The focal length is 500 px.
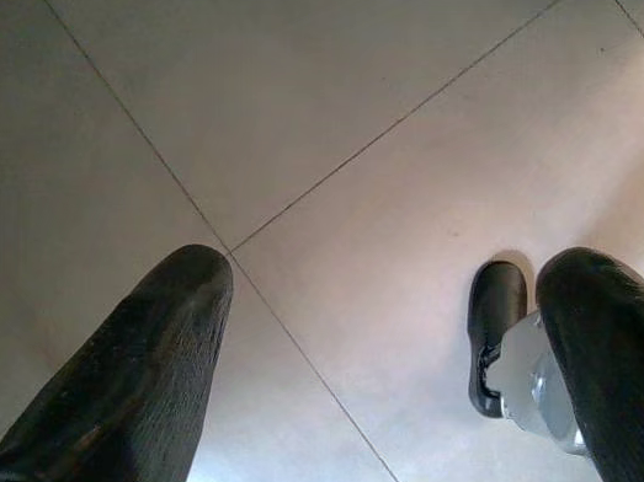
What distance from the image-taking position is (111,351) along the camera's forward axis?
0.221ft

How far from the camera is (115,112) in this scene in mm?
679

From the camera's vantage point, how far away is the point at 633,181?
1.852 feet

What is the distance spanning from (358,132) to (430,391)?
1.107ft

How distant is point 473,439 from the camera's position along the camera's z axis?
614 mm

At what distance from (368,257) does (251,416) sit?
0.854 ft

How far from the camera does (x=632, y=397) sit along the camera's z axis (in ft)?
0.22

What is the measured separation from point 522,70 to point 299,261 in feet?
1.17

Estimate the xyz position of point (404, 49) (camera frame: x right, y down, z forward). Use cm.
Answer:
(10.0, -23.2, 60.6)

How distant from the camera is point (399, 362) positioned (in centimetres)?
62.4

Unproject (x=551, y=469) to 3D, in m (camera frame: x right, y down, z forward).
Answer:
(0.287, 0.287, 0.601)

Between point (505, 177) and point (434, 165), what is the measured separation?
0.09m

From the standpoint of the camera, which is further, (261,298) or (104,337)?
(261,298)

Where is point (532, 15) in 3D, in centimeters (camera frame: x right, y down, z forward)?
(24.9, -26.8, 58.1)

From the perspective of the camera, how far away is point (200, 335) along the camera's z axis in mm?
83

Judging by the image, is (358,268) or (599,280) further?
(358,268)

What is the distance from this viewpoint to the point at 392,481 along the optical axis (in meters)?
0.63

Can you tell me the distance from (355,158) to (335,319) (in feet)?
0.67

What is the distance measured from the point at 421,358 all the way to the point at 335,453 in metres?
0.17

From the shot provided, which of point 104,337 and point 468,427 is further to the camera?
point 468,427

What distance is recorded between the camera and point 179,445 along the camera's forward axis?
0.08 metres
